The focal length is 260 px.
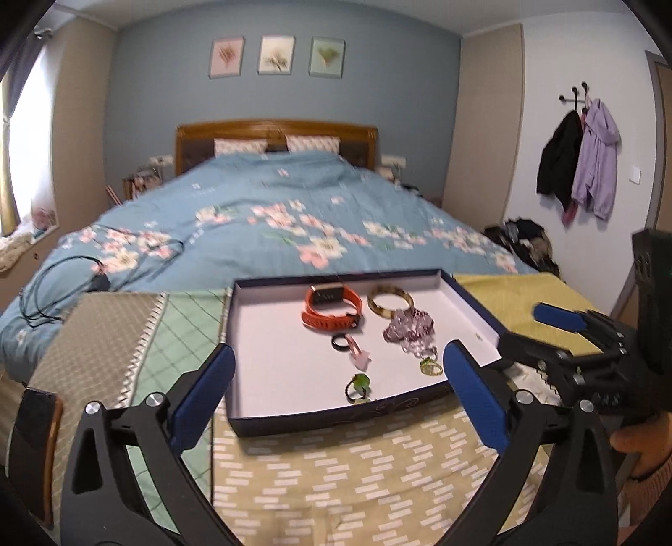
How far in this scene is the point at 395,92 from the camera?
78.79 inches

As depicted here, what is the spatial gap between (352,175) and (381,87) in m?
1.079

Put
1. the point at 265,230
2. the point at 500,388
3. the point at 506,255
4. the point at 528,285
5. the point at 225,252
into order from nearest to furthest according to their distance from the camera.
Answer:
1. the point at 500,388
2. the point at 528,285
3. the point at 225,252
4. the point at 265,230
5. the point at 506,255

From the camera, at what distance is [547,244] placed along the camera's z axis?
4.340 feet

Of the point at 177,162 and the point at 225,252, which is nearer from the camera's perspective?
the point at 225,252

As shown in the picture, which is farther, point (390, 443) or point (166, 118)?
point (166, 118)

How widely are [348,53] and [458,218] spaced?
1.941 meters

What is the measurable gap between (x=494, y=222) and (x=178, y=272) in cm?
223.1

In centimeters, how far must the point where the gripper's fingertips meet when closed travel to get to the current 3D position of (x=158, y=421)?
9.5

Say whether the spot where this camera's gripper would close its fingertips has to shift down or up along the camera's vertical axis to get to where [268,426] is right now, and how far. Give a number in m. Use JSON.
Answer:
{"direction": "down", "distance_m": 0.076}

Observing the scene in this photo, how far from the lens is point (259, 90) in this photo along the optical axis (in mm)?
1784

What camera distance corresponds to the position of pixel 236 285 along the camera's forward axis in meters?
0.297

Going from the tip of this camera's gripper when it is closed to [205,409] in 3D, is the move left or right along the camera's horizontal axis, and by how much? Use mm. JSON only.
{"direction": "left", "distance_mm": 49}

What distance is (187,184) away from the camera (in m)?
1.266

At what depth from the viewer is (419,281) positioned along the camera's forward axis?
0.373 metres

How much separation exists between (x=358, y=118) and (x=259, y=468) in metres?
2.495

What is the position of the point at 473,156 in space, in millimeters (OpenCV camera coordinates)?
(1278, -1091, 2049)

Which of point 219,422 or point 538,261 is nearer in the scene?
point 219,422

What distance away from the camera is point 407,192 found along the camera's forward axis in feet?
4.801

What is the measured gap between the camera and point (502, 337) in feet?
0.465

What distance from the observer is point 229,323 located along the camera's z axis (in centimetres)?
23.5

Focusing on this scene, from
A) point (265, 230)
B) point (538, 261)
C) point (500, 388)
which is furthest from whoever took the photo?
point (538, 261)

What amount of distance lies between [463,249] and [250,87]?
2.165 meters

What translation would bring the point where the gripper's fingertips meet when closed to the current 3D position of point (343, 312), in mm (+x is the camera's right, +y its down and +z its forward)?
(5, 16, 182)

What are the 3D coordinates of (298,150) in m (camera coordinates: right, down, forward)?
(-0.327, -0.965, 1.906)

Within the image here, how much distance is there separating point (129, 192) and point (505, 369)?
263.0cm

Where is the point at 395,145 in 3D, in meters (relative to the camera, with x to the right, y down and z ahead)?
(0.552, -1.220, 2.274)
